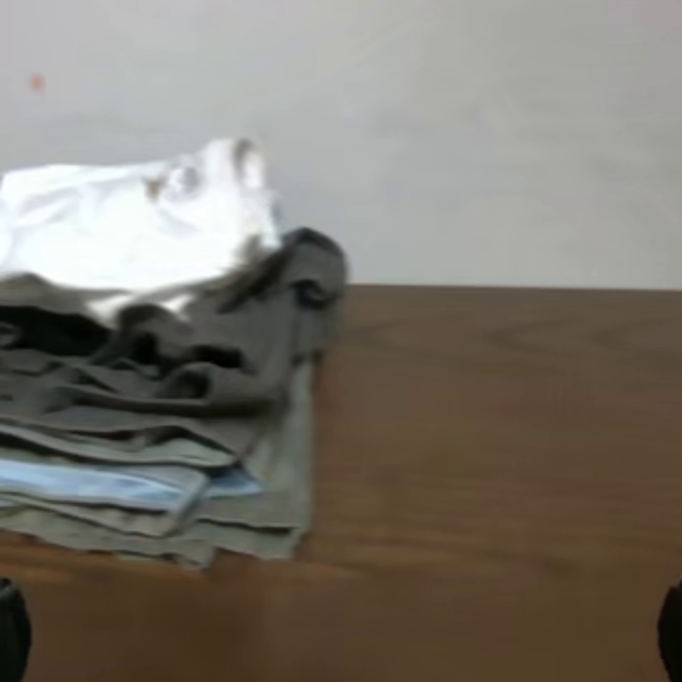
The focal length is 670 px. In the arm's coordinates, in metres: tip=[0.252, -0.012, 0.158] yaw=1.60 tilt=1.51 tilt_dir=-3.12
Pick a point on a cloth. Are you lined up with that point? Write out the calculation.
Cloth: pixel (65, 238)
Where the gripper would land if it went straight down: below the image
Gap right in the image ~ -0.148 m
Gap up in the image ~ 0.281 m
Image right, in the arm's axes = (cos(yaw), sin(yaw)) = (cos(1.60), sin(1.60)) = (-0.029, 1.000)
Image up, in the arm's axes = (-sin(yaw), cos(yaw)) = (-1.000, -0.029)
Move = gap right * image right + gap up * image up = -0.148 * (-0.029, 1.000) + 0.281 * (-1.000, -0.029) = (-0.277, -0.156) m
New position = tip + move = (0.252, -0.012) + (-0.277, -0.156) = (-0.025, -0.168) m
Distance to move = sqrt((-0.277)**2 + (-0.156)**2) = 0.318 m
Lined up (within 0.02 m)? 0.318 >= 0.02, so no
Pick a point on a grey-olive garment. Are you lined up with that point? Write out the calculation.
Grey-olive garment: pixel (253, 525)
Where the gripper would land if it went straight down: below the image
Gap right in the image ~ -0.034 m
Gap up in the image ~ 0.178 m
Image right, in the arm's axes = (cos(yaw), sin(yaw)) = (cos(1.60), sin(1.60)) = (-0.029, 1.000)
Image up, in the arm's axes = (-sin(yaw), cos(yaw)) = (-1.000, -0.029)
Move = gap right * image right + gap up * image up = -0.034 * (-0.029, 1.000) + 0.178 * (-1.000, -0.029) = (-0.177, -0.039) m
New position = tip + move = (0.252, -0.012) + (-0.177, -0.039) = (0.075, -0.051) m
Distance to move = sqrt((-0.177)**2 + (-0.039)**2) = 0.181 m
Lined up (within 0.02 m)? 0.181 >= 0.02, so no
